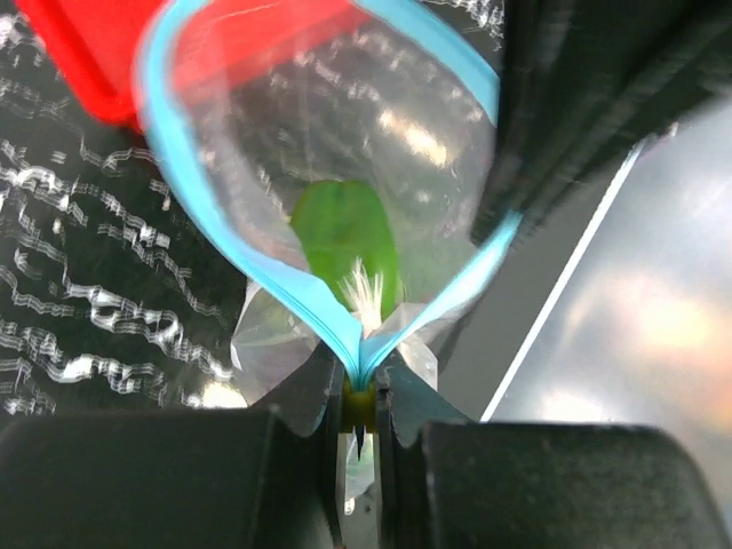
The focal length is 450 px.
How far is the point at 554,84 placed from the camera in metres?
0.091

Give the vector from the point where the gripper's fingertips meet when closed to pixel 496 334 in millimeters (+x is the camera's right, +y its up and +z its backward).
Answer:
(131, -36, -296)

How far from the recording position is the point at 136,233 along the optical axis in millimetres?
385

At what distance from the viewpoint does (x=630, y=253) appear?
0.484 meters

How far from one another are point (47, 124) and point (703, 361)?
700 mm

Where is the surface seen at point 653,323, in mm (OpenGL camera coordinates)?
(315, -49, -486)

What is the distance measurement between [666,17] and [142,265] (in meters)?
0.397

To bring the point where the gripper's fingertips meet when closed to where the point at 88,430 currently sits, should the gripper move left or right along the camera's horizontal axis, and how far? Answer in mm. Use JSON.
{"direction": "left", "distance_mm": 19}

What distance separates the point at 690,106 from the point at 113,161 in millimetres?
417

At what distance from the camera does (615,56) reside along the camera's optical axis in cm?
8.3

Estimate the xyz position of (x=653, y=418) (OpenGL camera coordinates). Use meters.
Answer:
(0.312, -0.152, -0.481)

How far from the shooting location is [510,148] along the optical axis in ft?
0.370

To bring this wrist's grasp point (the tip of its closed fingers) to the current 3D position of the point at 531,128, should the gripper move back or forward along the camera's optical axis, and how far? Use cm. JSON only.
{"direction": "back", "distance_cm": 4.7}

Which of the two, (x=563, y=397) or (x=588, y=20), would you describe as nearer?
(x=588, y=20)

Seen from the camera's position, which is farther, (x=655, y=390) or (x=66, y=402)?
(x=655, y=390)

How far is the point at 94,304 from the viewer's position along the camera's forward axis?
14.81 inches

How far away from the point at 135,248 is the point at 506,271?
0.348 meters

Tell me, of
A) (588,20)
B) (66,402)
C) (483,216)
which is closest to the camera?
(588,20)

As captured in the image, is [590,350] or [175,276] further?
[590,350]

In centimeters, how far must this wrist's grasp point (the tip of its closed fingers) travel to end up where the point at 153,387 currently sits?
30.5

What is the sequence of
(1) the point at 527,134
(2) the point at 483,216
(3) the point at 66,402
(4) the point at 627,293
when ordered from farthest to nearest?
(4) the point at 627,293 → (3) the point at 66,402 → (2) the point at 483,216 → (1) the point at 527,134

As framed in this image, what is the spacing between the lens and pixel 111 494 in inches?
1.20

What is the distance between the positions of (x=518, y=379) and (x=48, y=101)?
50.1 cm

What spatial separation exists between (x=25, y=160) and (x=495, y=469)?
46.1cm

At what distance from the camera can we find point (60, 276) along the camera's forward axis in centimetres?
37.2

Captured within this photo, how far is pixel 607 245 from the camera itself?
1.572ft

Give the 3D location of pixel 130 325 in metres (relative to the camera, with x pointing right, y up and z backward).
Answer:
(-0.204, -0.040, -0.381)
